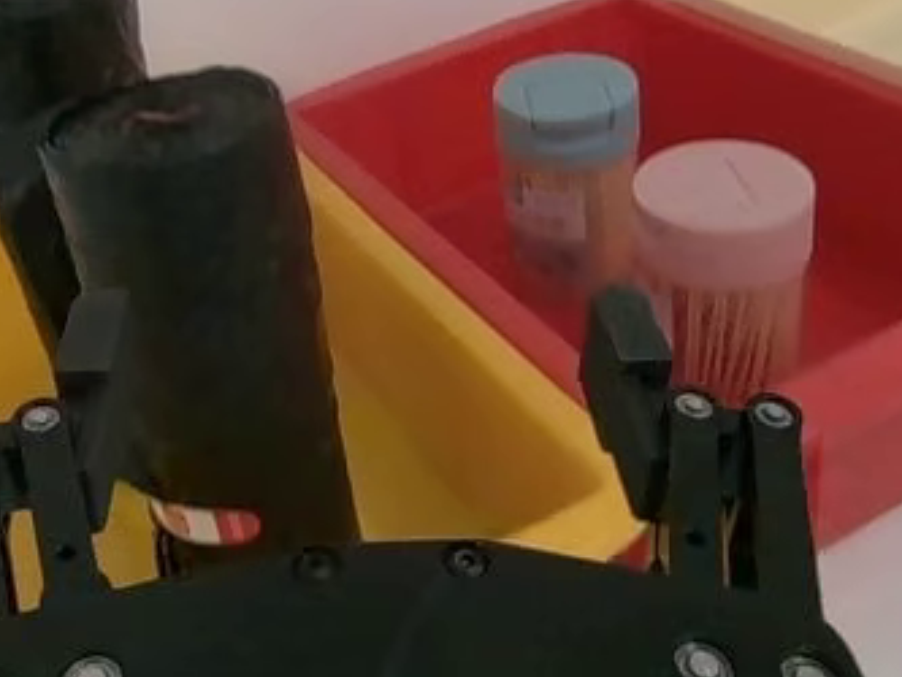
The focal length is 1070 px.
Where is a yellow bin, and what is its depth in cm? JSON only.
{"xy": [469, 445], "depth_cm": 29.9}
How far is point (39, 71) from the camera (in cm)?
26.0
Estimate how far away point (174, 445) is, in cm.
22.8
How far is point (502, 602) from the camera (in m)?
0.11
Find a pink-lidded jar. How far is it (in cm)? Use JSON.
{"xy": [721, 207], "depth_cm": 29.7}
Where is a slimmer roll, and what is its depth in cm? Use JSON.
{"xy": [174, 169], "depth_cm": 19.4}
